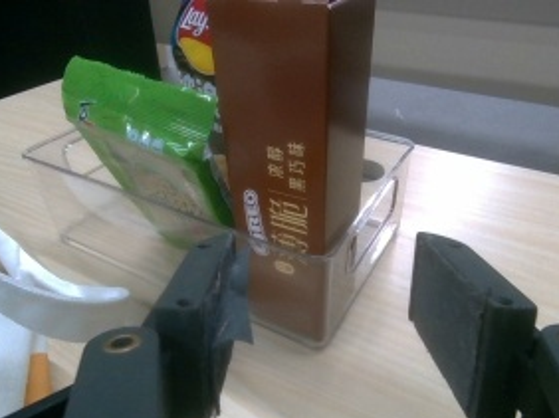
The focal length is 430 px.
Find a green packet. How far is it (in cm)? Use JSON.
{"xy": [143, 119], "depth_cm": 22.1}
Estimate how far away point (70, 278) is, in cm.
32.5
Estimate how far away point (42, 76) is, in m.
1.38
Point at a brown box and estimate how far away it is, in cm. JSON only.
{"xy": [292, 44], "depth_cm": 16.3}
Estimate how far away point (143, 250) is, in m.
0.32
